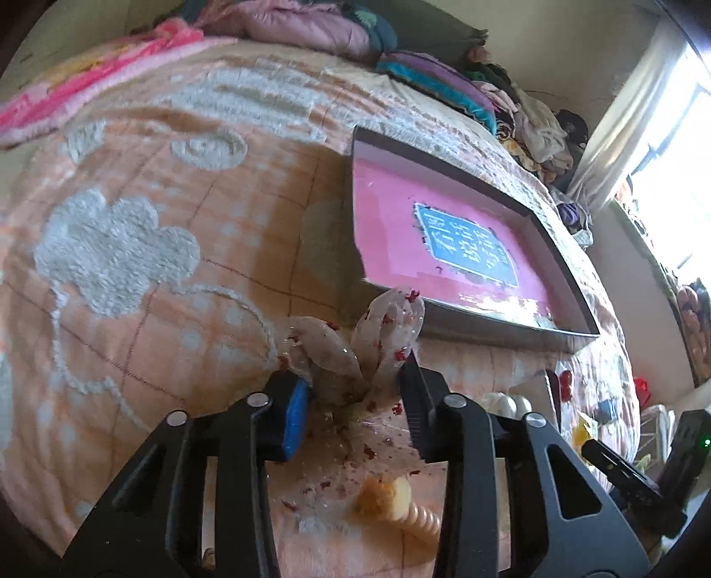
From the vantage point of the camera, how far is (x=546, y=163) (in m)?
1.339

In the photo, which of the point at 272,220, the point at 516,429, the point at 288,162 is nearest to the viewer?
the point at 516,429

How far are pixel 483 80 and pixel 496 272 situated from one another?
167.1cm

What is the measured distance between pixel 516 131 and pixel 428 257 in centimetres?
169.5

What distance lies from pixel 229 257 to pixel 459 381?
0.538 ft

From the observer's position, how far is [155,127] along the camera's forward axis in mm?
193

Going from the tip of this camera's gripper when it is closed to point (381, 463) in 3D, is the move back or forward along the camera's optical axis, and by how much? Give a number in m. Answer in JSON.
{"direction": "back", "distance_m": 0.030}

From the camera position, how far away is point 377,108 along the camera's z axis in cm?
43.0

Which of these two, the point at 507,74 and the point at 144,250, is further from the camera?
the point at 507,74

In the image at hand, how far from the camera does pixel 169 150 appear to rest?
0.183 meters

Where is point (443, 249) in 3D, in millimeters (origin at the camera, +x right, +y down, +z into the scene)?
(79, -30, 236)

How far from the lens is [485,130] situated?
3.086 ft

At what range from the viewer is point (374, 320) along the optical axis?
10.8 centimetres

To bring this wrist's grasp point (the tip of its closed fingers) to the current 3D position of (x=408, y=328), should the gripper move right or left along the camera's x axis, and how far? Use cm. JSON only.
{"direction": "right", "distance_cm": 2.1}

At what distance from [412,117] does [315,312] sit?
0.533 meters

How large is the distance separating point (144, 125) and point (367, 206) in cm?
26.2

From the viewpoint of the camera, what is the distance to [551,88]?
52.91 inches

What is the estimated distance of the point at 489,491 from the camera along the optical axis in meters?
0.040

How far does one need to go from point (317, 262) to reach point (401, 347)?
9.2 centimetres

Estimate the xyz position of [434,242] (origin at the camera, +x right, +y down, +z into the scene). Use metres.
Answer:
(0.071, -0.037, 0.236)

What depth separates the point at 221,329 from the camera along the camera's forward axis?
4.90 inches

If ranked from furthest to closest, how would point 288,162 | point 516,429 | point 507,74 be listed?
point 507,74 > point 288,162 > point 516,429

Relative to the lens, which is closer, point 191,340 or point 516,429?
point 516,429

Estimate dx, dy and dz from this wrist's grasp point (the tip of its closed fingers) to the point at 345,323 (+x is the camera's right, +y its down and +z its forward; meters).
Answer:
(-0.005, -0.012, 0.025)

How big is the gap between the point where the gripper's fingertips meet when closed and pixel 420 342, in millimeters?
56

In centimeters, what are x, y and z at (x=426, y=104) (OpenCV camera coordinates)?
(23.9, -59.3, 74.7)
